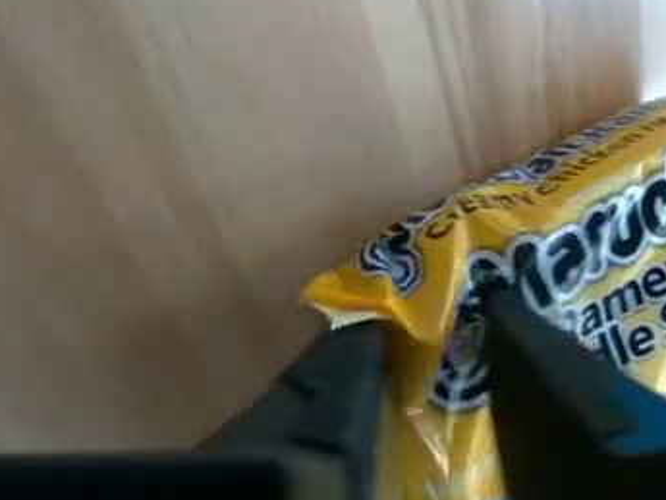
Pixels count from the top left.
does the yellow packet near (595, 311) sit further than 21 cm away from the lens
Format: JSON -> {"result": false}
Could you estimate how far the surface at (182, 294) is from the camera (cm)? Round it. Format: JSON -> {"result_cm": 10}
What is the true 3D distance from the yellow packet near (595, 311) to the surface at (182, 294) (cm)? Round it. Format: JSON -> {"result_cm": 7}
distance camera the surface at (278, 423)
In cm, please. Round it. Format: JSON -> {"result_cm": 6}
